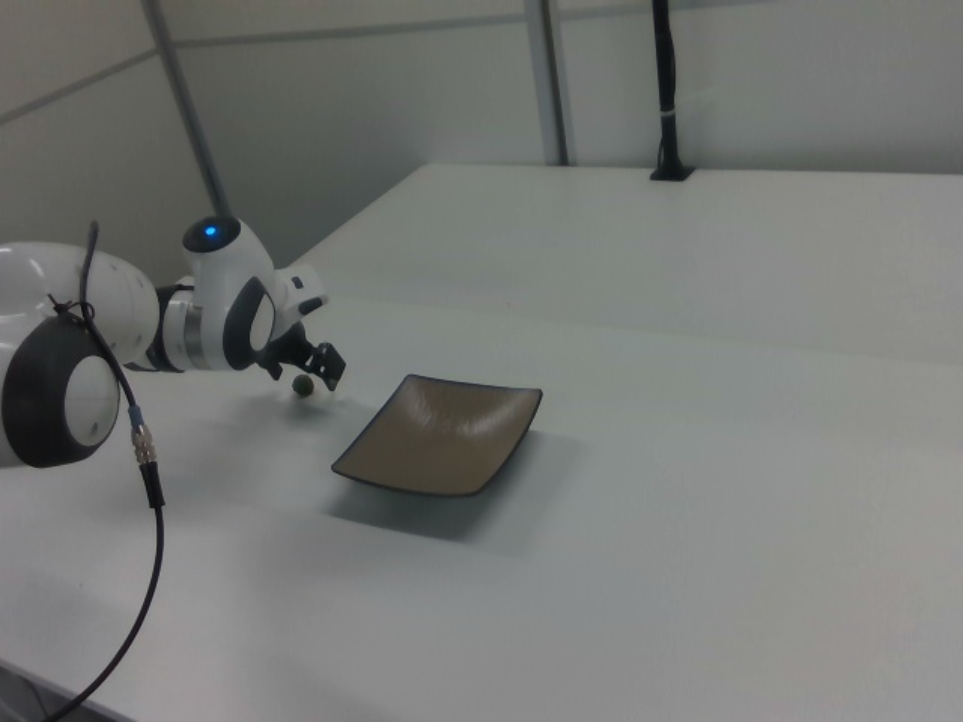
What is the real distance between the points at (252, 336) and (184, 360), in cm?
8.3
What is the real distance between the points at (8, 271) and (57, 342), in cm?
10.1
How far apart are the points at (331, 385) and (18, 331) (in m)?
0.664
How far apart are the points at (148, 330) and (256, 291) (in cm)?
24.1
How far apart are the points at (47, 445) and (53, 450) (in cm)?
0.5
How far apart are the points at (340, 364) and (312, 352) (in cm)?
5.2
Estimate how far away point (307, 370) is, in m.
1.286
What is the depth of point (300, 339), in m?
1.240
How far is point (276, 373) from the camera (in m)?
1.357
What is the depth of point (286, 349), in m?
1.228
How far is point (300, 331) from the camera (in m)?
1.238
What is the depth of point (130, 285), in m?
0.826
